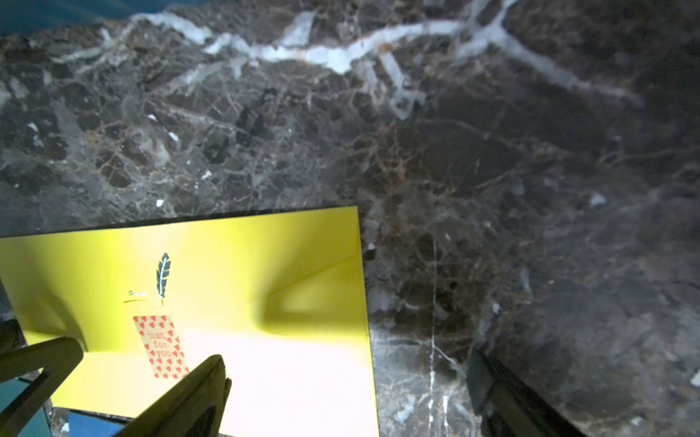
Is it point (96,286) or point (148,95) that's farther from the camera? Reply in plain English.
Of point (96,286) and point (148,95), the more remote from the camera is point (96,286).

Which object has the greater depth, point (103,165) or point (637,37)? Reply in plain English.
Seen from the camera, of point (103,165) and point (637,37) the further one is point (103,165).

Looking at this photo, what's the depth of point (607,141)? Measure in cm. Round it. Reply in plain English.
From the viewpoint of this photo, point (607,141) is 7 cm away.

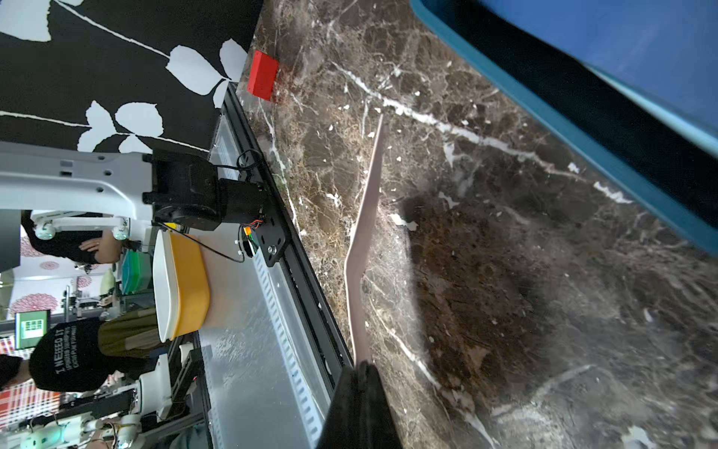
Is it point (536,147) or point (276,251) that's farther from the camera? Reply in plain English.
Of point (536,147) and point (276,251), the more remote from the camera is point (276,251).

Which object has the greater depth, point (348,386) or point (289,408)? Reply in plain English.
Seen from the camera, of point (348,386) and point (289,408) the further one is point (289,408).

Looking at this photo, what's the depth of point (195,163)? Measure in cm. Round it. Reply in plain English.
From the viewpoint of this photo, point (195,163) is 33 cm away.

